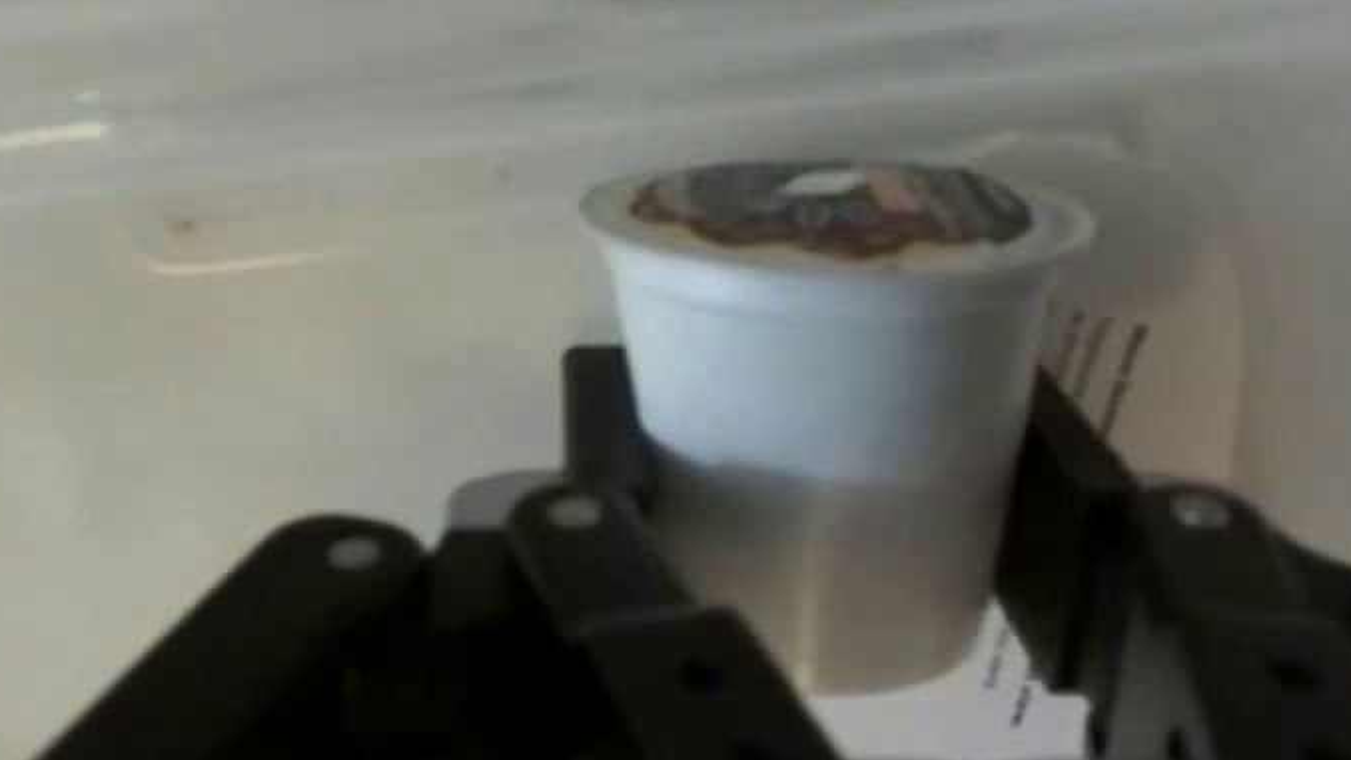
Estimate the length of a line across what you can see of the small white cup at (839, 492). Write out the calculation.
True size ≈ 5.9 cm
Edge pixels: (839, 158), (839, 695)
Size in the image = 695 - 158 = 537 px
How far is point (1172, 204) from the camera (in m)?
0.192
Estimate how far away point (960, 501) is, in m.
0.144
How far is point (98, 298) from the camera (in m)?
0.186
